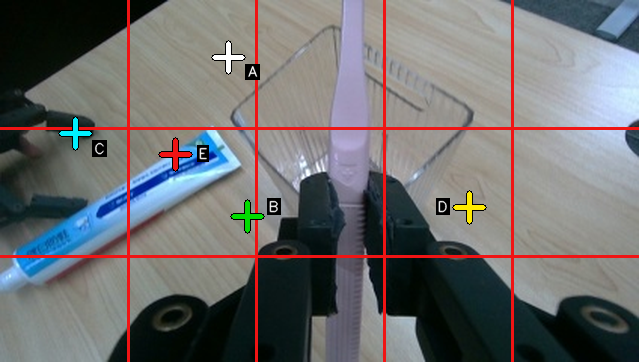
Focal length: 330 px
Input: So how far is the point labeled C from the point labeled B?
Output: 222 mm
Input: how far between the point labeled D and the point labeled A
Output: 305 mm
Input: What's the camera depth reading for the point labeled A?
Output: 383 mm
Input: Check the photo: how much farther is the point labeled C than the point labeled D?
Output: 87 mm
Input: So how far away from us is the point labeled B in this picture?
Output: 284 mm
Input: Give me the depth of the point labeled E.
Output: 302 mm
